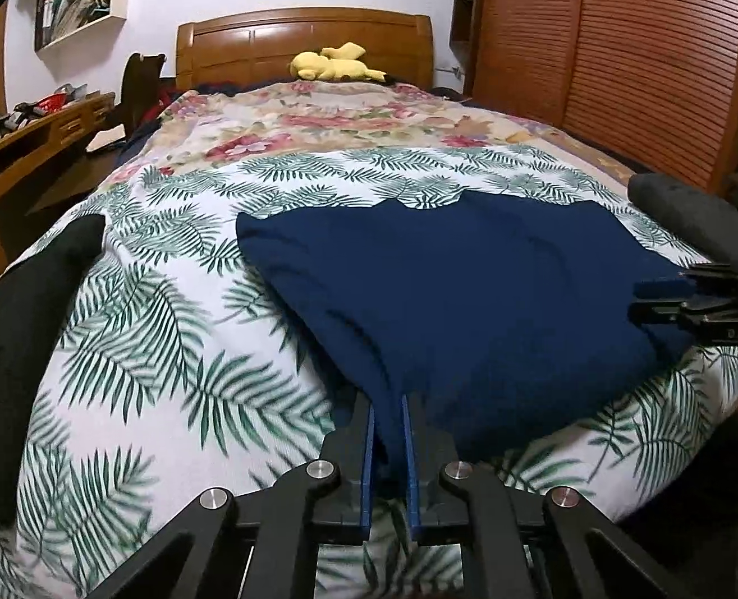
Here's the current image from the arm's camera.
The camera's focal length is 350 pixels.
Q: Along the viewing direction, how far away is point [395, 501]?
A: approx. 0.154 meters
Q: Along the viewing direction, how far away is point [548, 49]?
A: approx. 0.977 meters
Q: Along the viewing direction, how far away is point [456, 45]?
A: approx. 1.674 meters
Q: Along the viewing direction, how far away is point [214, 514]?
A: approx. 0.060 meters
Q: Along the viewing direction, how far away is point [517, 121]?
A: approx. 0.948 meters
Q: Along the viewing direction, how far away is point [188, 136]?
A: approx. 0.934 meters
